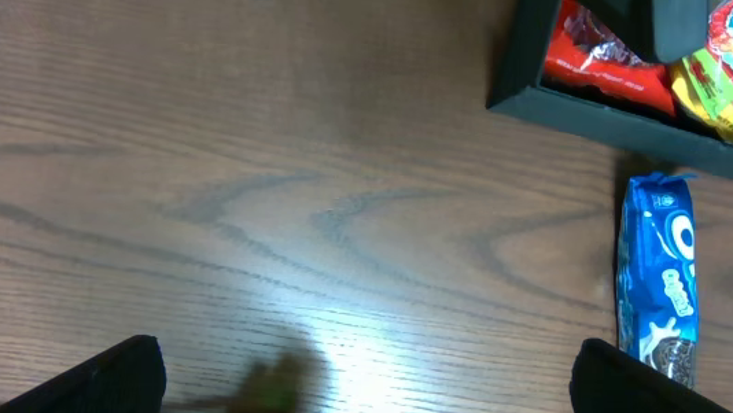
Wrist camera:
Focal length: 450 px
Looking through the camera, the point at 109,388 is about 78mm away.
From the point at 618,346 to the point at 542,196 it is 130mm.
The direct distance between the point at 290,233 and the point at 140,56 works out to 166mm.
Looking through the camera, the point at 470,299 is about 333mm away.
